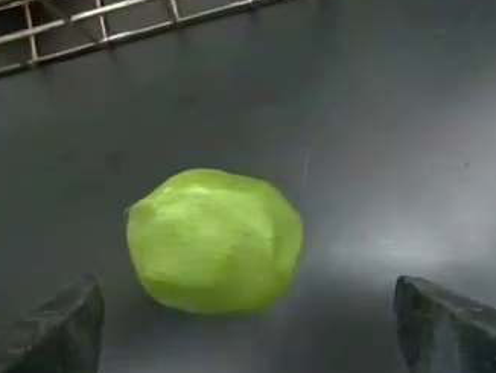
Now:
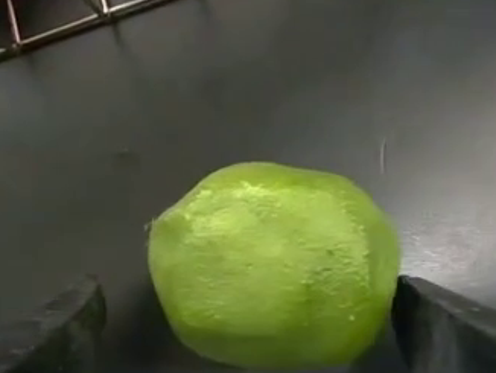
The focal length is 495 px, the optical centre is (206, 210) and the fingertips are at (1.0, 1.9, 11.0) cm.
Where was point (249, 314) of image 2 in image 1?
[192, 273]
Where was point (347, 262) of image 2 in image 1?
[258, 242]
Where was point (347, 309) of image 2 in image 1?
[257, 273]
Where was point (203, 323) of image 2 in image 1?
[162, 278]
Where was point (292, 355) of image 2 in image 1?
[222, 303]
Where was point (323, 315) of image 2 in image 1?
[241, 277]
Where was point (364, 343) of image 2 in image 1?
[270, 298]
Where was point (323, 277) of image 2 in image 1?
[241, 251]
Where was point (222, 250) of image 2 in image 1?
[176, 229]
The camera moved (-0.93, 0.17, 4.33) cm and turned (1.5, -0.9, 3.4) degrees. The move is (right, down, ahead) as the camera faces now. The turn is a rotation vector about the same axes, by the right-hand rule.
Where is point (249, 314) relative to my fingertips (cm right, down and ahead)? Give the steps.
Match in image 1: (192, 273)
Lens distortion: small
Without the rotation = (192, 273) rotated by (-1.5, 0.9, -3.4) degrees = (204, 287)
Parallax in x = 204 − 249 = -45 px
Pixels from centre = 204 − 206 = -2 px
Depth = (focal length × move right − pixels from centre × move ahead) / parallax = (495 × (-0.93) − (-2) × 4.33) / (-45) = (-460.35 − (-8.66)) / (-45) = -451.69 / (-45) = 10.0 cm
Right of the camera = (x − centre x) × depth / focal length = (249 − 206) × 10.0 / 495 = 0.9 cm
Down from the camera = (y − centre y) × depth / focal length = (314 − 210) × 10.0 / 495 = 2.1 cm
From the fingertips = (right, down, depth) − fingertips = (0.9, 2.1, 10.0) − (1.0, 1.9, 11.0) = (-0.1, 0.2, -1.0) cm
Is that point where the fingertips would close? yes
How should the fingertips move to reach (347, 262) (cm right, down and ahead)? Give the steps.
Match in image 1: (258, 242)
Lens distortion: small
Without the rotation = (258, 242) rotated by (-1.5, 0.9, -3.4) degrees = (268, 252)
Parallax in x = 268 − 347 = -79 px
Pixels from centre = 268 − 206 = 62 px
Depth = (focal length × move right − pixels from centre × move ahead) / parallax = (495 × (-0.93) − 62 × 4.33) / (-79) = (-460.35 − 268.46) / (-79) = -728.81 / (-79) = 9.2 cm
Right of the camera = (x − centre x) × depth / focal length = (347 − 206) × 9.2 / 495 = 2.6 cm
Down from the camera = (y − centre y) × depth / focal length = (262 − 210) × 9.2 / 495 = 1.0 cm
From the fingertips = (right, down, depth) − fingertips = (2.6, 1.0, 9.2) − (1.0, 1.9, 11.0) = (1.6, -0.9, -1.8) cm
Is that point where the fingertips would close? maybe
